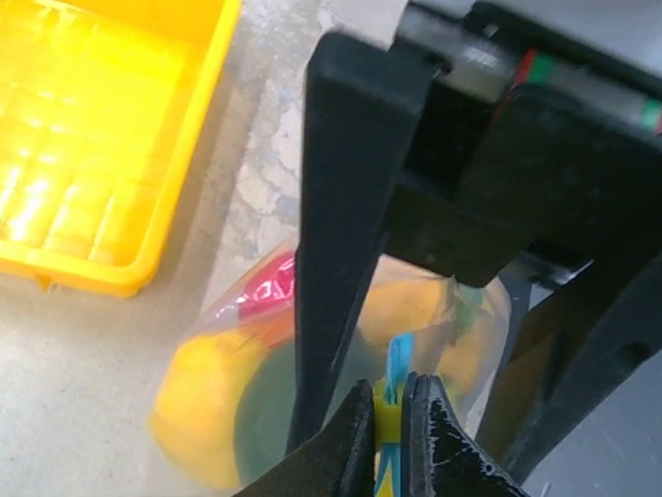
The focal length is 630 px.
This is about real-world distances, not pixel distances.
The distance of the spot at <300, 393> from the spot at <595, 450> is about 370 mm.
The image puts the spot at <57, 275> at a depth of 380 mm.
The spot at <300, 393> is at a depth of 158 mm.
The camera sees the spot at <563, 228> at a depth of 143 mm.
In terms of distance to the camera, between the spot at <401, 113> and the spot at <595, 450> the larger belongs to the spot at <595, 450>.
